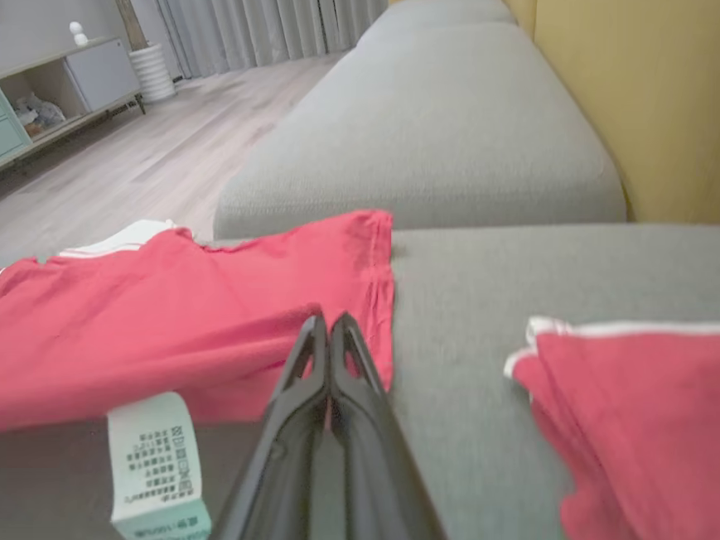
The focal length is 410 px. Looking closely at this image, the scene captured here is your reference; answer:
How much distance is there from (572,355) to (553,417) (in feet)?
0.111

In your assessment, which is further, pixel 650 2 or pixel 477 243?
pixel 650 2

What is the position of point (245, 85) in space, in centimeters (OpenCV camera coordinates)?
(-81.1, -130.3, 290.1)

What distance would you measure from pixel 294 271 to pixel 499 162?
0.335 m

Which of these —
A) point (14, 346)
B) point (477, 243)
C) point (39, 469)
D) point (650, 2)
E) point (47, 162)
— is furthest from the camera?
point (47, 162)

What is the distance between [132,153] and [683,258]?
233.2 cm

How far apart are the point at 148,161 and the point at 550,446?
83.59 inches

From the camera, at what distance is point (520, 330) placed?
10.11 inches

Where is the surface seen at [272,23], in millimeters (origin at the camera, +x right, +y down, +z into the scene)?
(-696, -1944, 3268)

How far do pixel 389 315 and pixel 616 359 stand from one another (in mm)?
119

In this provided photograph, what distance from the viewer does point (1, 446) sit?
226 mm

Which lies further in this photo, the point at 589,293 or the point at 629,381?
the point at 589,293

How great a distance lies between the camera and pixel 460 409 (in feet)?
0.703

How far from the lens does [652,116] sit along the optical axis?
476 mm

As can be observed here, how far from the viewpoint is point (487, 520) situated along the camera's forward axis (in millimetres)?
171

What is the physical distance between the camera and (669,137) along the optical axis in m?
0.448

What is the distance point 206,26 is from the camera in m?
3.345

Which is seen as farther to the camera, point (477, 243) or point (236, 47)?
point (236, 47)

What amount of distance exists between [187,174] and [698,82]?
1.662 m

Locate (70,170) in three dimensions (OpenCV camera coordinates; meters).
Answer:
(-1.520, -0.528, 2.037)

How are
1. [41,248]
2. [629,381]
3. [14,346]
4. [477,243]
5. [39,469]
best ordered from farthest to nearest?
1. [41,248]
2. [477,243]
3. [14,346]
4. [39,469]
5. [629,381]

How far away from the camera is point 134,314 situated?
283 millimetres

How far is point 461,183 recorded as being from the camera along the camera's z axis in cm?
51.0
